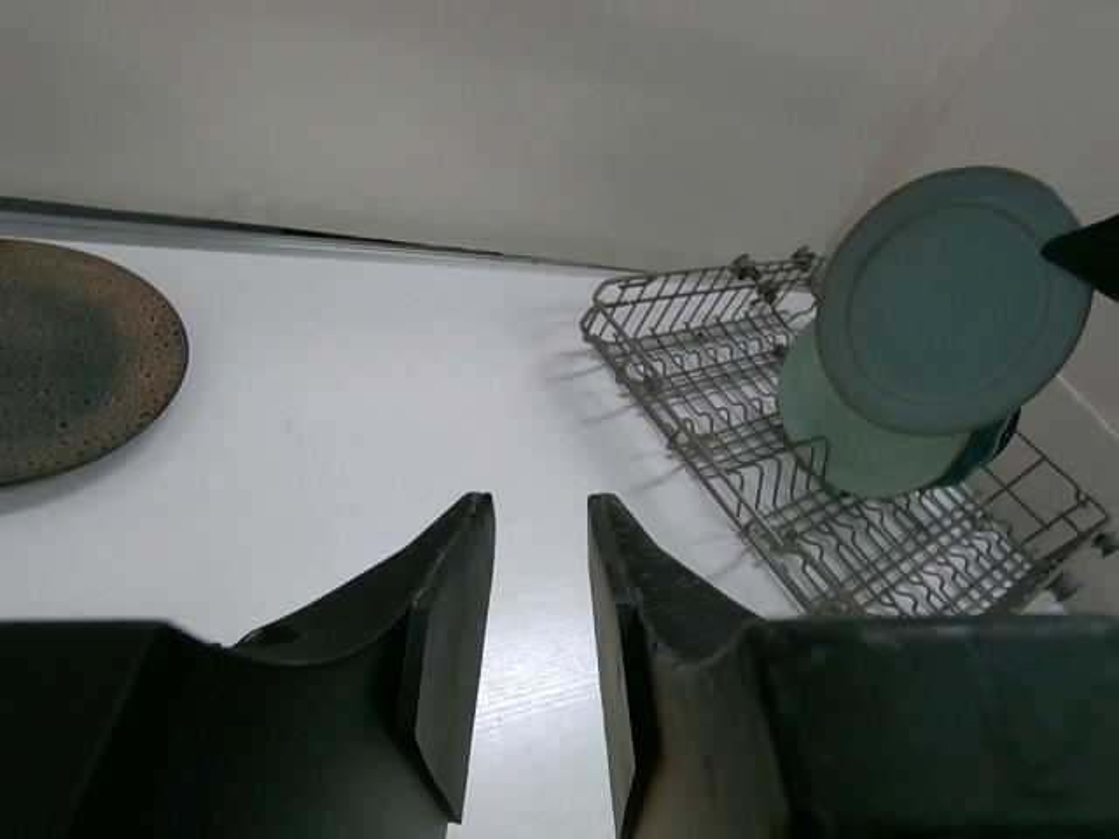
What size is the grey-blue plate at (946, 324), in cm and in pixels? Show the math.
True size ~ 21.0 cm
Edge pixels: (925, 177), (977, 428)
Size in pixels = sqrt((977 - 925)**2 + (428 - 177)**2) = 256 px
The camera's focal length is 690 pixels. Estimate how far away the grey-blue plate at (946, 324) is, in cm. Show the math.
Distance from the camera = focal length * true size / size in pixels = 690 * 21.0 / 256 = 56.6 cm
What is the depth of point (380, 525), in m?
0.51
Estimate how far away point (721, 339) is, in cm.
84.0
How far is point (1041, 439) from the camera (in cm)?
79.5
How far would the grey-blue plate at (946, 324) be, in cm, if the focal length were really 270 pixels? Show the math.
Distance from the camera = focal length * true size / size in pixels = 270 * 21.0 / 256 = 22.1 cm
